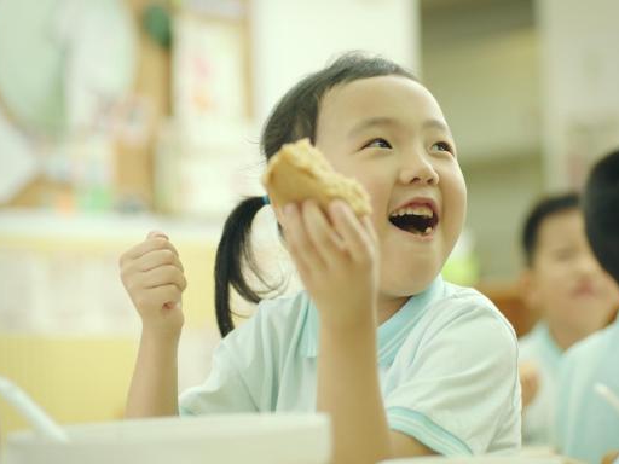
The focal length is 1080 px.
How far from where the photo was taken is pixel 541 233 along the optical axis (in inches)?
111

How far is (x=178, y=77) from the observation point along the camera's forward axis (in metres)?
3.26

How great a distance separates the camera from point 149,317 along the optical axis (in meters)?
1.13

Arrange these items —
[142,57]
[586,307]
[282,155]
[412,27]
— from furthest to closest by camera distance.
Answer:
[412,27] > [142,57] > [586,307] > [282,155]

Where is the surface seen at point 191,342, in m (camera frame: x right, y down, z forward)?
(-0.33, 0.31, 3.06)

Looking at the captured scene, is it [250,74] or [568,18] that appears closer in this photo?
[250,74]

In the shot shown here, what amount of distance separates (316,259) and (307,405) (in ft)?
1.27

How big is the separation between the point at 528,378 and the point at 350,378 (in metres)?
1.10

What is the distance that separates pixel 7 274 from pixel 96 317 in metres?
0.28

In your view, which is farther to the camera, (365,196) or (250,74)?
(250,74)

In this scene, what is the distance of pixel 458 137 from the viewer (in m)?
6.78

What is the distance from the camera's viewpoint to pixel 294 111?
125 cm

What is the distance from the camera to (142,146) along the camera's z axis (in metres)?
3.18

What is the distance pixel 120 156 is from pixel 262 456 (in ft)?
8.40

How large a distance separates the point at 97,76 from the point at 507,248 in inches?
156

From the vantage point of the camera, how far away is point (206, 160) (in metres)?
3.31

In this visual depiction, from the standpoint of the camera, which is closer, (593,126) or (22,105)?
(22,105)

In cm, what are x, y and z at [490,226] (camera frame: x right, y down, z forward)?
(111, -3, 659)

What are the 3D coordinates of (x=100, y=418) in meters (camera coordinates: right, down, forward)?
(-0.55, 0.49, 2.86)

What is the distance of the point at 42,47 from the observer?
291 centimetres

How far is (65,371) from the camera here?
280 centimetres

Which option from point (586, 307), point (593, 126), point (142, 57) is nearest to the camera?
point (586, 307)

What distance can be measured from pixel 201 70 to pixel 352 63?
2.17 meters
